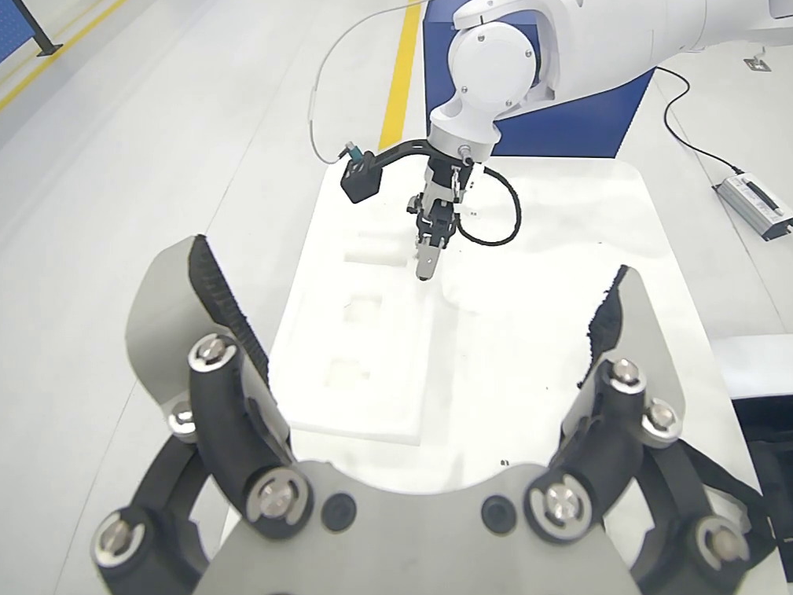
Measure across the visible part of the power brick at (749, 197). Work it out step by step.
True size ≈ 29.1 cm
Edge pixels: (728, 176), (787, 234)
Apparent size = √((787 − 728)² + (234 − 176)²) = 83 px
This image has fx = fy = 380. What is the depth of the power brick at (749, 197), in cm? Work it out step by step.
Depth = focal length × true size / apparent size = 380 × 29.1 / 83 = 133.2 cm
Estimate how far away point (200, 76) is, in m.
2.104
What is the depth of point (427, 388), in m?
0.483
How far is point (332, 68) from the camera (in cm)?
208.6
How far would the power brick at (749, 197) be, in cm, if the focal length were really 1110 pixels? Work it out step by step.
Depth = focal length × true size / apparent size = 1110 × 29.1 / 83 = 389.2 cm
